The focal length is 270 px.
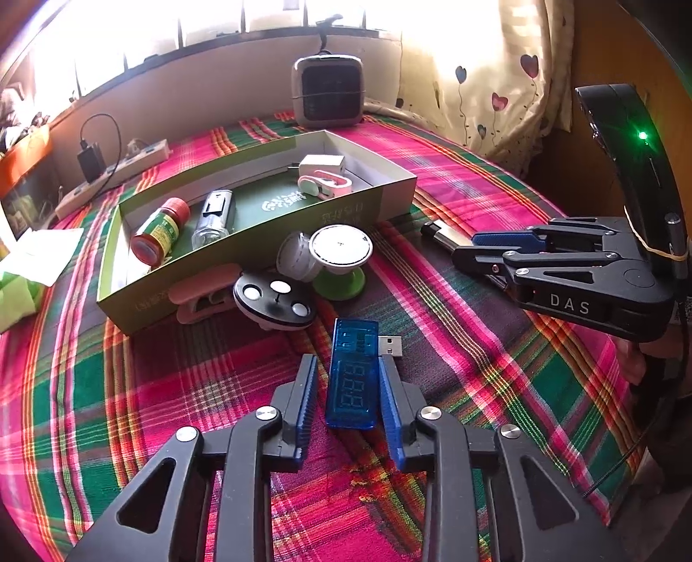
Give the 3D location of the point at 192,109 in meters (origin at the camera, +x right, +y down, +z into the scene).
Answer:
(-0.337, -0.409, 0.411)

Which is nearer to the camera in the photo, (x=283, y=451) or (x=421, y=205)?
(x=283, y=451)

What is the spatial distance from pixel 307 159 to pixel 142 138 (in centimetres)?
49.9

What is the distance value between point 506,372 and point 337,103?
0.435 m

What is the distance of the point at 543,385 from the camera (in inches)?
4.69

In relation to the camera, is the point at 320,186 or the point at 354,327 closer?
the point at 354,327

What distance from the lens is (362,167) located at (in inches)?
9.62

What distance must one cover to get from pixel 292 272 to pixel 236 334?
0.157 feet

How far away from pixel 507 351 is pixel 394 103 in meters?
0.662

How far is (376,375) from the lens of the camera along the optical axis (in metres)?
0.114

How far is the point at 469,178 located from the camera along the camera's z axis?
0.278 meters

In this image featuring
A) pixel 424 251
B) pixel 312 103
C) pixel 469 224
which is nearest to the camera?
pixel 424 251

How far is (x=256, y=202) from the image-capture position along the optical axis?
0.731 ft

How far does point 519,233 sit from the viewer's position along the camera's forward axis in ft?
0.499

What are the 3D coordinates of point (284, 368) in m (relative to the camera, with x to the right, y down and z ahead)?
(-0.031, 0.038, 0.130)

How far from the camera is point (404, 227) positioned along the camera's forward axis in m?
0.205

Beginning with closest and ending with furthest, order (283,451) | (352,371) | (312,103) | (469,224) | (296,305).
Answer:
(283,451) → (352,371) → (296,305) → (469,224) → (312,103)

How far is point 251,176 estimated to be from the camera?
253 millimetres

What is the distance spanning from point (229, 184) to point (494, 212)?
0.905ft

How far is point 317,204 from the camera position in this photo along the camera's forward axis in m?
0.158

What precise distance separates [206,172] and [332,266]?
0.638 ft

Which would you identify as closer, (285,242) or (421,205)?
(285,242)

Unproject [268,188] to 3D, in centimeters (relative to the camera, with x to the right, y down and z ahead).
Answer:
(-7.5, -10.3, 23.9)
